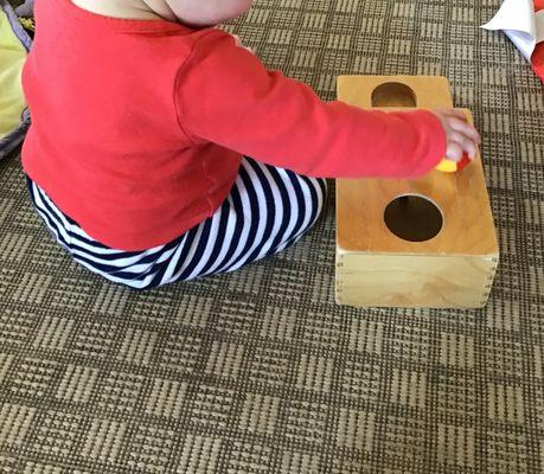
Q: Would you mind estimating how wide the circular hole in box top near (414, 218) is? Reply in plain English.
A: Width-wise, the circular hole in box top near (414, 218) comes in at 0.051 metres.
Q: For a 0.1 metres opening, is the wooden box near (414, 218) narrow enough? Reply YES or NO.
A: NO
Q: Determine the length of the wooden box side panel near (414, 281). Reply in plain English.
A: Along its longest axis, the wooden box side panel near (414, 281) measures 0.127 metres.
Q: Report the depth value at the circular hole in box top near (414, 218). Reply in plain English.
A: Along the camera's viewing axis, the circular hole in box top near (414, 218) is 0.905 metres out.
